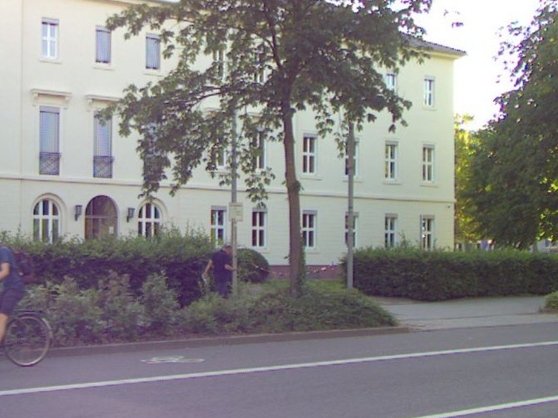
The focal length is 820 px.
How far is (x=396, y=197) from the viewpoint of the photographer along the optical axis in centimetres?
5100

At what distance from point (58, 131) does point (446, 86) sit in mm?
26480

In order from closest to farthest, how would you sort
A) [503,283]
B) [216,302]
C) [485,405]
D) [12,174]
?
[485,405] < [216,302] < [503,283] < [12,174]

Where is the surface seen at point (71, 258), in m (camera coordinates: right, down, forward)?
(-5.02, 1.16, 19.55)

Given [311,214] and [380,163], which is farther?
[380,163]

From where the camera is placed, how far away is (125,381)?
8771 mm

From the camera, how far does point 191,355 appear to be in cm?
1164

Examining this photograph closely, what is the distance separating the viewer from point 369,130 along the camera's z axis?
4972 cm

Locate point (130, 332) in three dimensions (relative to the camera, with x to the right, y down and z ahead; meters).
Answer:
(-2.52, 2.04, 13.77)

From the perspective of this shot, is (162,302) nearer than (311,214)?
Yes

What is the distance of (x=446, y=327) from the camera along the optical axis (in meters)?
17.4

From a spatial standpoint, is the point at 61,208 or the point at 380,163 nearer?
the point at 61,208

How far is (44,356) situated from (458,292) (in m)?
20.7

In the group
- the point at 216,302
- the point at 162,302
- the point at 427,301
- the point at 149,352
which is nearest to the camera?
the point at 149,352

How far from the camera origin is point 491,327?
17.3m

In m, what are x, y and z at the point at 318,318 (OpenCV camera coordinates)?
(0.71, 2.09, 16.84)

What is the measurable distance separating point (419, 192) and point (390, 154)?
2890 millimetres

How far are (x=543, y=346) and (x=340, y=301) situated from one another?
480 centimetres

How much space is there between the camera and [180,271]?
21.8 m

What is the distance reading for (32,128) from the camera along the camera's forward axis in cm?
3564

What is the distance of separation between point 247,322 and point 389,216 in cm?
3577

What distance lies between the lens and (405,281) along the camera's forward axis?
2947 cm

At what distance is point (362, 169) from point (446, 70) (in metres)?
9.18
